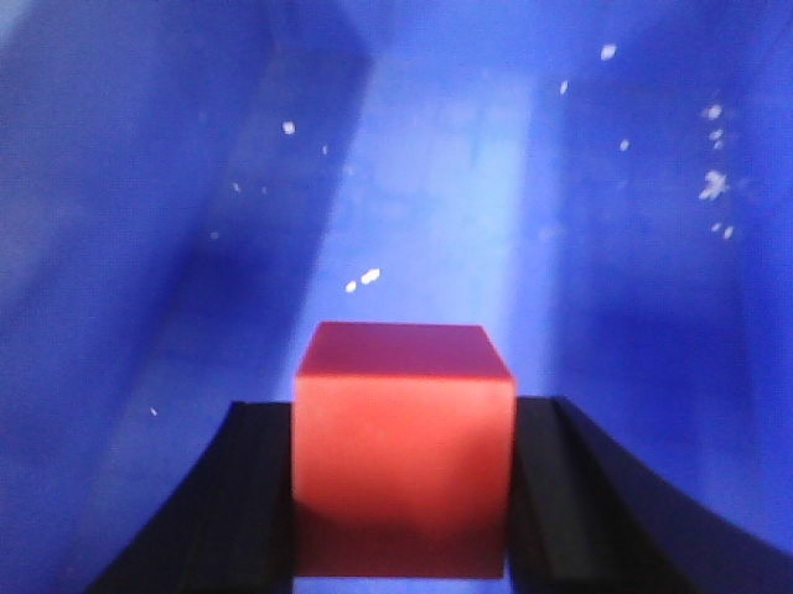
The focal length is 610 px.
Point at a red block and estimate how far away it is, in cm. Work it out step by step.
Location: (403, 408)
Opposite edges: (293, 448), (510, 451)
Span in the image = √((510 - 293)² + (451 - 448)²) = 217 px
Physical span ≈ 3.3 cm
Depth = focal length · physical span / span in the image = 610 · 3.3 / 217 = 9.3 cm
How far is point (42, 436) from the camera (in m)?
0.25
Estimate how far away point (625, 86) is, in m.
0.42
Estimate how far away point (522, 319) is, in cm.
33.4
